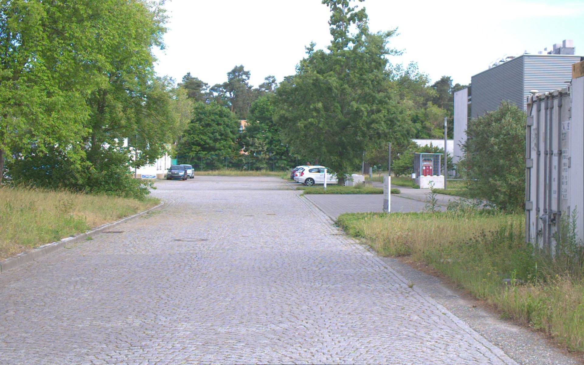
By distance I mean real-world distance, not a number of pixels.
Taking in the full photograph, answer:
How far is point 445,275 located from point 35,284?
19.1 ft

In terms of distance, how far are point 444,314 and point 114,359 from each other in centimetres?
407

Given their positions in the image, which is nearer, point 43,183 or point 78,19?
point 78,19

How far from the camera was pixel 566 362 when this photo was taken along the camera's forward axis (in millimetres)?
8558

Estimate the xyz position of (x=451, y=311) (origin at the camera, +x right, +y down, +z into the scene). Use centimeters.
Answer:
(178, 145, 1145)

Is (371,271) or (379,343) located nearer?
(379,343)

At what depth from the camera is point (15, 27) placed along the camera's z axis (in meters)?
27.7

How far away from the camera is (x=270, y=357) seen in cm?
858

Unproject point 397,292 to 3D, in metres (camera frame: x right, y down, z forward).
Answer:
(1.37, 1.43, 13.24)

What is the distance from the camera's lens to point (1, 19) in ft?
92.4

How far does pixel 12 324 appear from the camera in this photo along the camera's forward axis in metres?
10.7

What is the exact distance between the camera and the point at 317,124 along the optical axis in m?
64.3

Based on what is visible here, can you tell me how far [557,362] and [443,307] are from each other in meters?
3.38

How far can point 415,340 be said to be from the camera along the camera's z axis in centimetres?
951

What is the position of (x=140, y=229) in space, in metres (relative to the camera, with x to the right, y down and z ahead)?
(-3.95, 1.34, 27.60)

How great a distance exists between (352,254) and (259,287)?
6193 mm

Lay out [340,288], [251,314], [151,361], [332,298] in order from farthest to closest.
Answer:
1. [340,288]
2. [332,298]
3. [251,314]
4. [151,361]

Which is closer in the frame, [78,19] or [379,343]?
[379,343]

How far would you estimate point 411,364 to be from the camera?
8387 millimetres

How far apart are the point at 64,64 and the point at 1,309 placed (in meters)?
23.3

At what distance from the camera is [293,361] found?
336 inches

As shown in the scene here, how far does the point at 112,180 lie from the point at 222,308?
2609 cm

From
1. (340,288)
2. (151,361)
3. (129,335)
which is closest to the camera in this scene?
(151,361)
